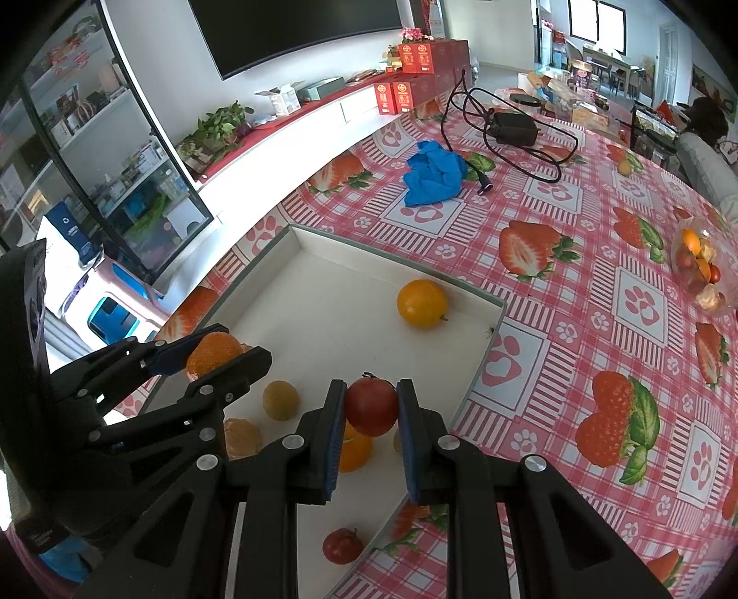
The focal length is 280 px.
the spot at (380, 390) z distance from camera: 11 cm
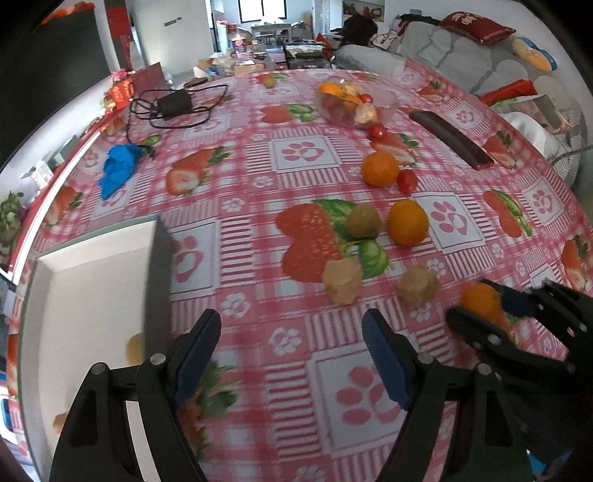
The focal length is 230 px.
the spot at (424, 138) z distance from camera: 27 cm
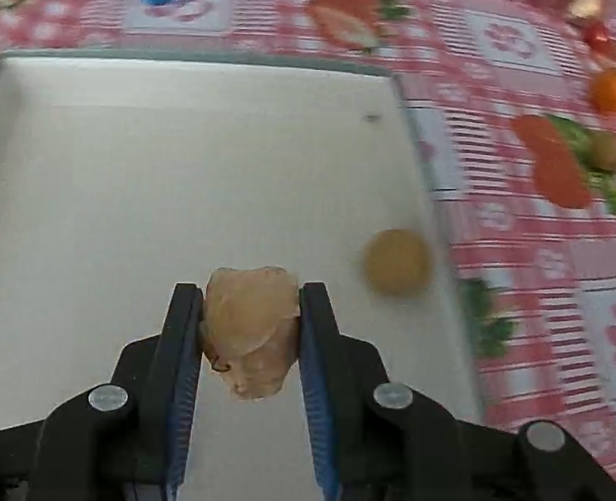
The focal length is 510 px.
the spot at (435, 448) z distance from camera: 7 cm
